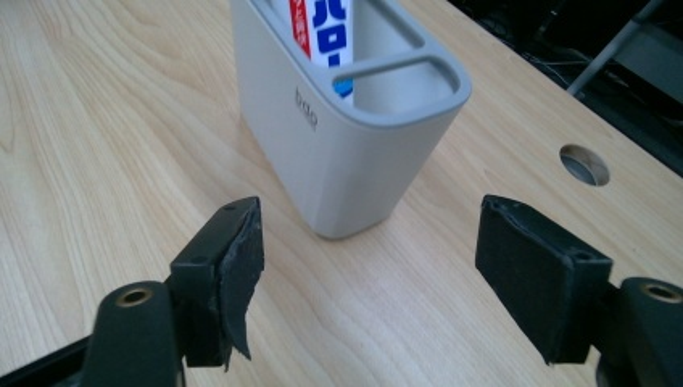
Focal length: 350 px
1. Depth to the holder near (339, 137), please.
15.0 cm
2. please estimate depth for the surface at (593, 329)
6.7 cm
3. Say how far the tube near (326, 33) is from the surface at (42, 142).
20.5 cm
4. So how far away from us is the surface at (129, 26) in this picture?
31.2 cm
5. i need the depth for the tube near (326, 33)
17.7 cm
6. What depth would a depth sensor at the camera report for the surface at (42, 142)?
23.2 cm
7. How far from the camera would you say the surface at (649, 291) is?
6.3 cm
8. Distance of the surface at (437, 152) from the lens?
29.5 cm
